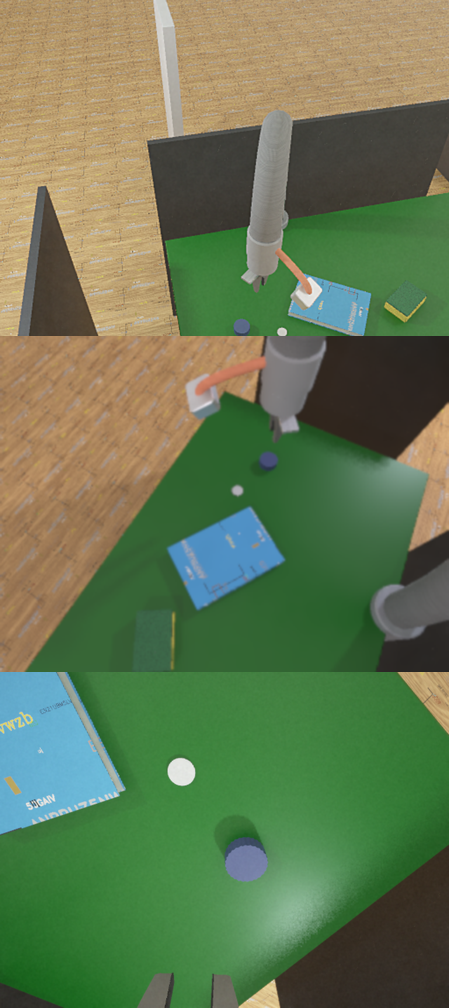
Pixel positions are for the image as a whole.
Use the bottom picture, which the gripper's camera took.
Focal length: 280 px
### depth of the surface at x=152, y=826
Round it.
10 in

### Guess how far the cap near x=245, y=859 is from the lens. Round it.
10 in

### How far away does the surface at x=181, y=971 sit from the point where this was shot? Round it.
13 in

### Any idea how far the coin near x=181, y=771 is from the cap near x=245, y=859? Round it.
4 in

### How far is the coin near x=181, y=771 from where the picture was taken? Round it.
9 in

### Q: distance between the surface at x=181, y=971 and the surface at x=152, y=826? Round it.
8 in

